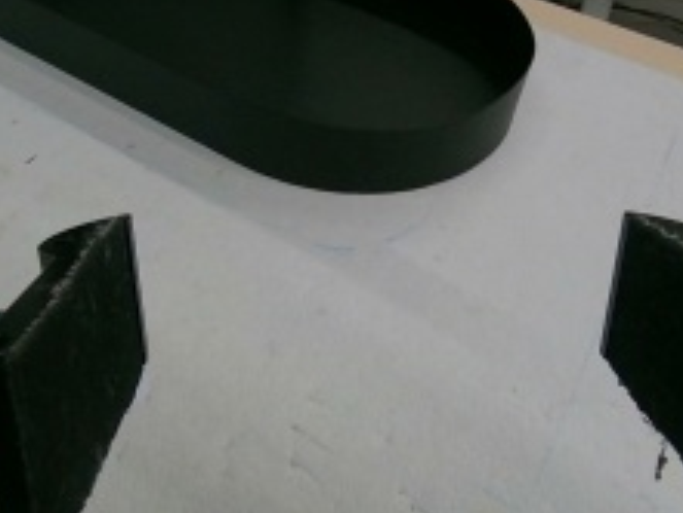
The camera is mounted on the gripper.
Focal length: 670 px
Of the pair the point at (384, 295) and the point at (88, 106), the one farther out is the point at (88, 106).
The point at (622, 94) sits 32.1 centimetres from the camera.
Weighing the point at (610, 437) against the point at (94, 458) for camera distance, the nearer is the point at (94, 458).
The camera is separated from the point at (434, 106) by 30.0 centimetres.
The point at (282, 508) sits 16.9 centimetres from the camera.
